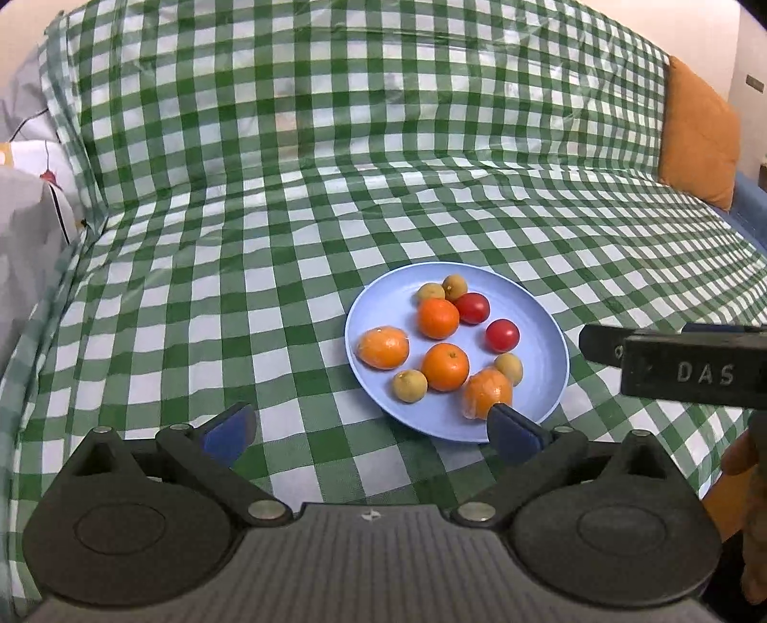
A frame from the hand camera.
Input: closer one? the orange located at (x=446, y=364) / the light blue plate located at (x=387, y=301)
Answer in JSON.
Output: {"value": "orange"}
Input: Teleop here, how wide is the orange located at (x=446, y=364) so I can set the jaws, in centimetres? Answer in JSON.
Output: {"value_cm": 3.7}
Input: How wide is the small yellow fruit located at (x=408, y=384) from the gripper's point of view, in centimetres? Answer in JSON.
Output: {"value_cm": 2.6}
